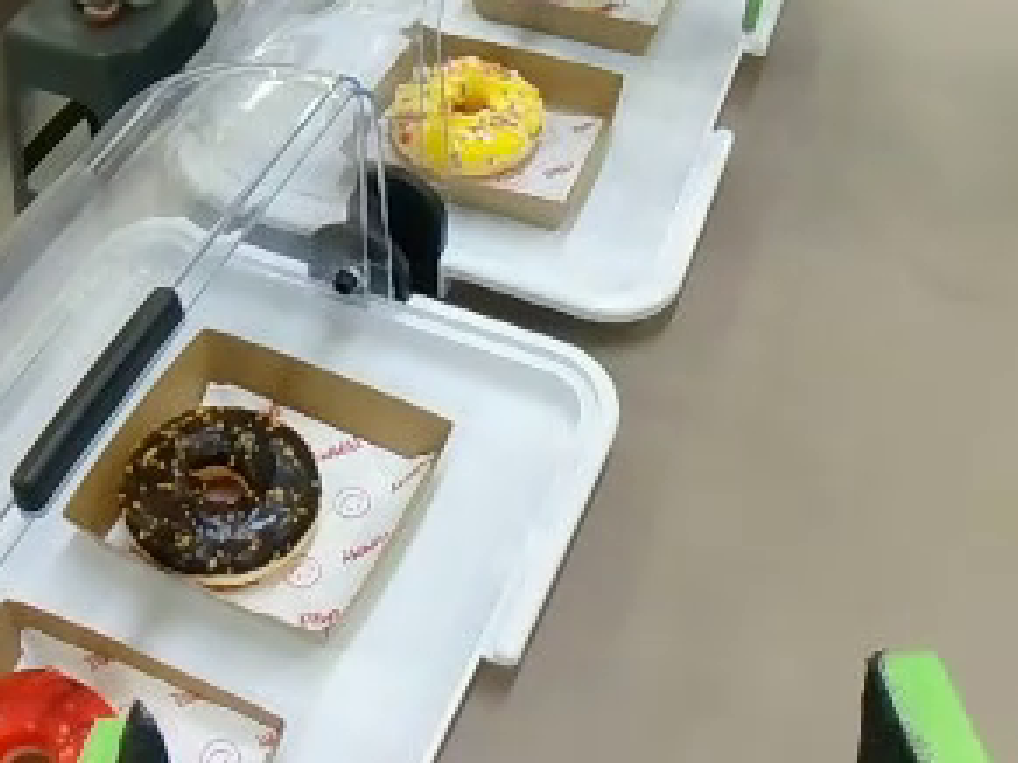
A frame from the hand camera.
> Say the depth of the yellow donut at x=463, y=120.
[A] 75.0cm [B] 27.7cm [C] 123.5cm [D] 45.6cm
A
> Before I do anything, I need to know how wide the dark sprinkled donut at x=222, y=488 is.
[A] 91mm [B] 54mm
A
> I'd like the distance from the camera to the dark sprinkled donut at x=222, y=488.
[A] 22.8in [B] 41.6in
A
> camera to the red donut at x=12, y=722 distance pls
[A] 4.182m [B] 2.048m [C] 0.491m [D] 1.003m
C
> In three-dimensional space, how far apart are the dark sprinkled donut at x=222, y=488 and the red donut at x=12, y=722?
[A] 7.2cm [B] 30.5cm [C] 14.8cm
C
